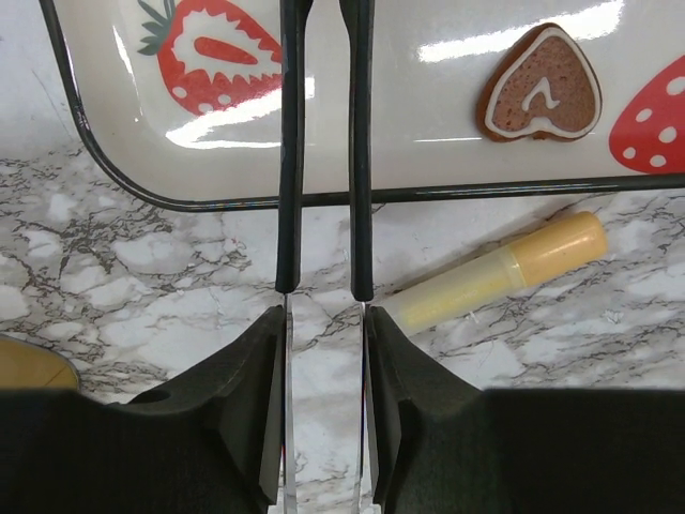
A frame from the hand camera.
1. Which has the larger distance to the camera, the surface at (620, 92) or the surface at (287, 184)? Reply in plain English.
Probably the surface at (620, 92).
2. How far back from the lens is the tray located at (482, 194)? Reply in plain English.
Around 18.0 centimetres.
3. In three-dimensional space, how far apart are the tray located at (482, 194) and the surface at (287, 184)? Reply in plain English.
It comes to 9.2 centimetres.
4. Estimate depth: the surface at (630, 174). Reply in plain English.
Roughly 17.8 centimetres from the viewpoint.
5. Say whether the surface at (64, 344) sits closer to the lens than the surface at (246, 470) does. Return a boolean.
False
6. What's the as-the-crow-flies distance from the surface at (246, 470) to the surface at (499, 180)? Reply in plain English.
16.0 centimetres or so.
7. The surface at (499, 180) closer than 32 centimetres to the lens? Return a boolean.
True
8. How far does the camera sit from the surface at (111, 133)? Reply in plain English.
It's 17.5 centimetres away.
